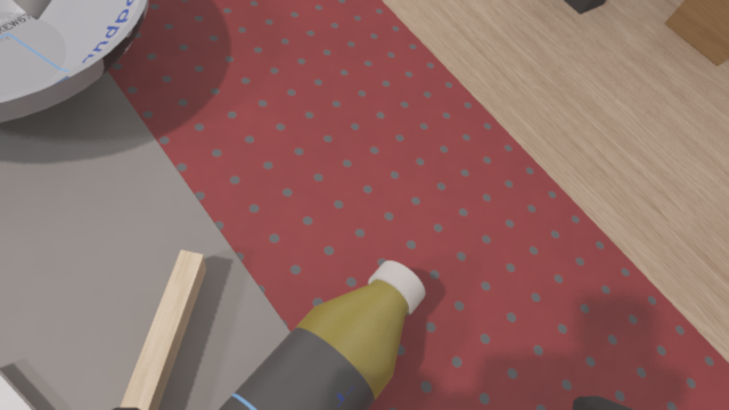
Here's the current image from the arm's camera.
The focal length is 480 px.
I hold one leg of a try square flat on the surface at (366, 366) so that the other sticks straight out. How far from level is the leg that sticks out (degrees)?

61

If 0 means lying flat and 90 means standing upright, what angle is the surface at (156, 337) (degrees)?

0

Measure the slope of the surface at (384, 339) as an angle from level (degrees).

38

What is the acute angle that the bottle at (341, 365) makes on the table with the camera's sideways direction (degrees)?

51

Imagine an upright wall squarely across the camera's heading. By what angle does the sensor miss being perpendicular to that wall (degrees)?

33

